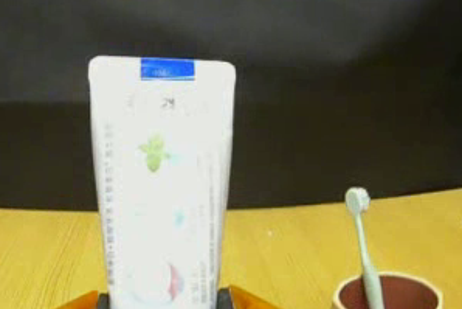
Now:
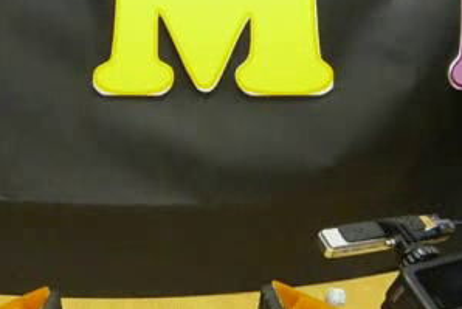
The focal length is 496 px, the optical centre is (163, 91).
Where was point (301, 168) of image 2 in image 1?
[320, 61]
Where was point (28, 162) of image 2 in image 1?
[25, 60]
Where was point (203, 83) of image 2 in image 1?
out of view
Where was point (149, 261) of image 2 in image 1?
hidden
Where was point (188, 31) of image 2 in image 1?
out of view
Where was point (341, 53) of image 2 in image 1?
out of view
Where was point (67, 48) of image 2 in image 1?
out of view
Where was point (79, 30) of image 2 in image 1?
out of view
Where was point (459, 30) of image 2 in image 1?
out of view
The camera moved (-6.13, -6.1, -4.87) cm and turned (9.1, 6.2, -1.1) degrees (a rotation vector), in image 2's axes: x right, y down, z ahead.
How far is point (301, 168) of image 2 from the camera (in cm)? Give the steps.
Same point in image 1: (320, 61)
Lens distortion: too large to triangulate
Depth by eye ≈ 69.1 cm
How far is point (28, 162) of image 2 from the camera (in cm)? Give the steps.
Same point in image 1: (25, 60)
Lens distortion: too large to triangulate
Depth by eye ≈ 65.0 cm
